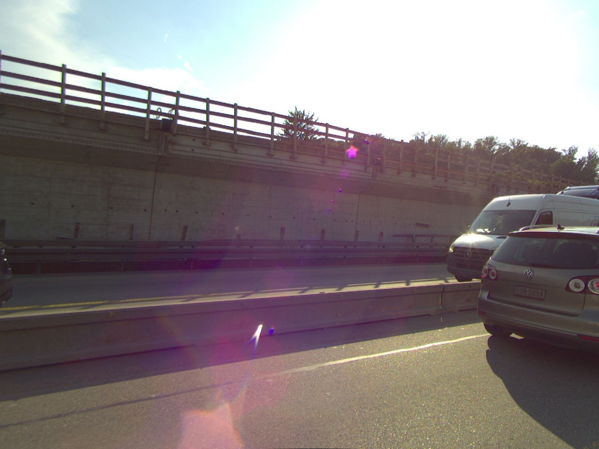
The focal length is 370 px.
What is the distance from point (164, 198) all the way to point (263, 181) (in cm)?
431

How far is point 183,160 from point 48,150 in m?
4.28

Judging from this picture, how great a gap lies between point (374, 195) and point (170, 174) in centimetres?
1057

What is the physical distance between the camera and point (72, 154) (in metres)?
13.1

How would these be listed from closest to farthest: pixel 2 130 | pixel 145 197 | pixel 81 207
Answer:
pixel 2 130
pixel 81 207
pixel 145 197

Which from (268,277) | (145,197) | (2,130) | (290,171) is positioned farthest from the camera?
(290,171)

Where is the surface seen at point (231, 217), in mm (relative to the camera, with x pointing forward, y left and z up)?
(16281, 2947, 298)

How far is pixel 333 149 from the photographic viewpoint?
17416 mm

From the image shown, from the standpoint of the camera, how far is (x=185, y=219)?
1532 cm

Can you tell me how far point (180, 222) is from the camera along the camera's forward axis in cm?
1525

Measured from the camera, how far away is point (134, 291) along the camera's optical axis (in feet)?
25.4

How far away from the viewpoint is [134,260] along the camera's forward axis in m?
12.0

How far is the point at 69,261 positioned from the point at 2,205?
3.62 meters

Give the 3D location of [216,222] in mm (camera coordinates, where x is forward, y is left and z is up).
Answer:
(15965, 3559, 67)

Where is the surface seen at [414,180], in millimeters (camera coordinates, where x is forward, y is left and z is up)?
(20171, -6360, 2333)

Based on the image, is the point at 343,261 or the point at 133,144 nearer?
the point at 133,144

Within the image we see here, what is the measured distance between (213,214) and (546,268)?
1372 centimetres

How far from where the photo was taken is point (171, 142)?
13.9 meters

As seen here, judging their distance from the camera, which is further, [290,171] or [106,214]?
[290,171]

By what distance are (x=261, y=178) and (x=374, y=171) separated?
591 cm

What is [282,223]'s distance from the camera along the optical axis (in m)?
17.5

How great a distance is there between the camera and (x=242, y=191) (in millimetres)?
16457
